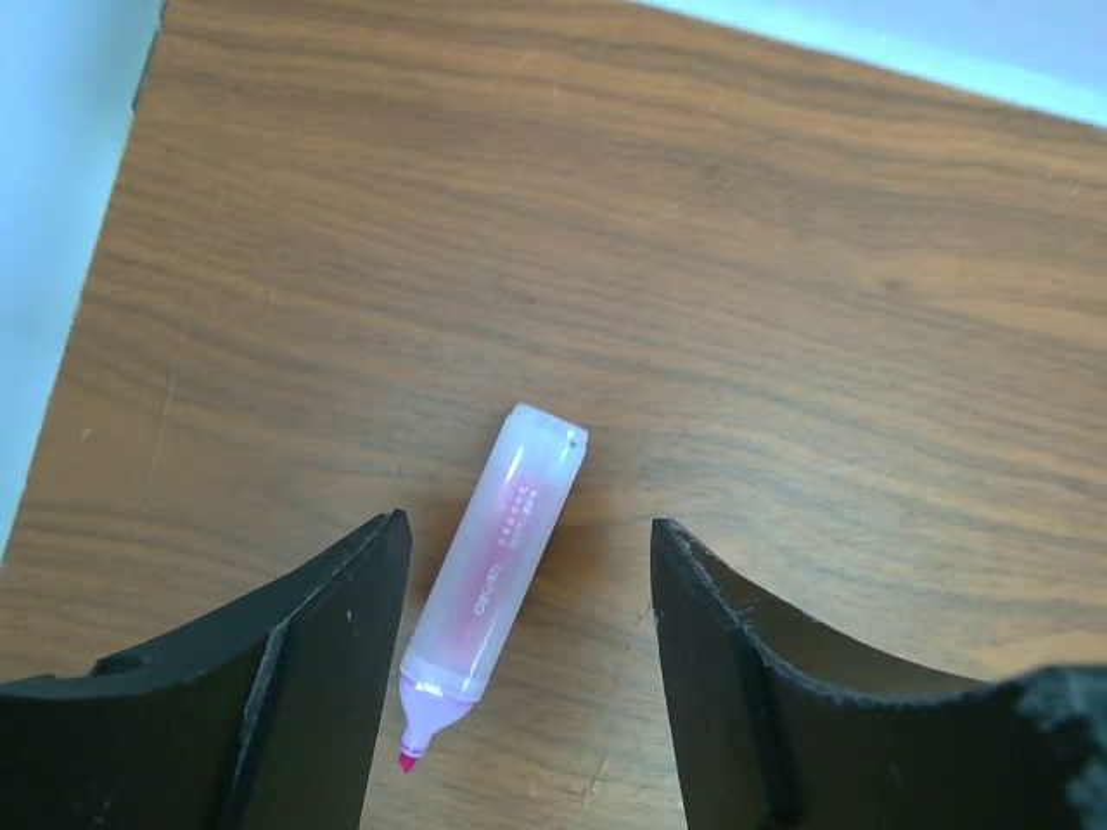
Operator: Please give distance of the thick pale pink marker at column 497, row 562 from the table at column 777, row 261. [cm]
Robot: Somewhere around 11.2 centimeters.
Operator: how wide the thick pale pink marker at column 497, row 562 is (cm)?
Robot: roughly 2.3 centimeters
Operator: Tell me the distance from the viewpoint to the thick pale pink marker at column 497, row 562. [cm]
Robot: 17.1 centimeters from the camera.
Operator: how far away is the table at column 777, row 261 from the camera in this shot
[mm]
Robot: Around 188 millimeters.
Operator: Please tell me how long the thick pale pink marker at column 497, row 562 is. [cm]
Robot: Estimated 10.1 centimeters.
